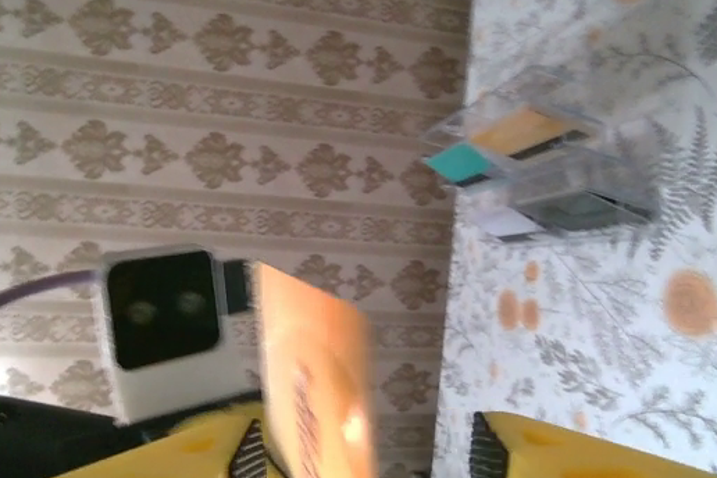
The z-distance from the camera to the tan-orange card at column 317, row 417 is 4 inches.
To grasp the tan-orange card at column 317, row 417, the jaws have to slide left.
